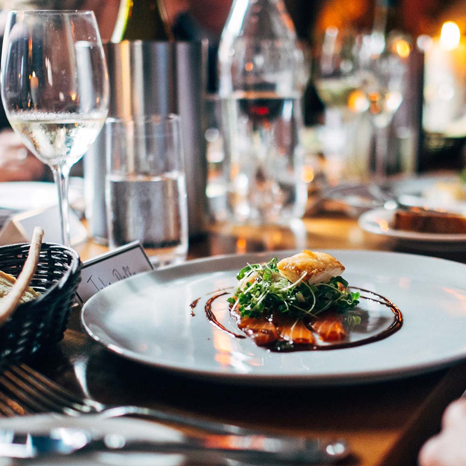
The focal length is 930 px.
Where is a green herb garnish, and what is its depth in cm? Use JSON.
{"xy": [287, 294], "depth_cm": 59.0}
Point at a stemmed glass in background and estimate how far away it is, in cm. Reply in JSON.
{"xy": [341, 99], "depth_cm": 130.2}
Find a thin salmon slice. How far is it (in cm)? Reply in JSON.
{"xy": [256, 328], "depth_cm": 55.9}
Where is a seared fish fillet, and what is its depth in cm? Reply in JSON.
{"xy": [311, 267], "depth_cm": 60.6}
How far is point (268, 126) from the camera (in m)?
0.97
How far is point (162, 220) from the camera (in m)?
0.76
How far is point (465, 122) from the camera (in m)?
1.80
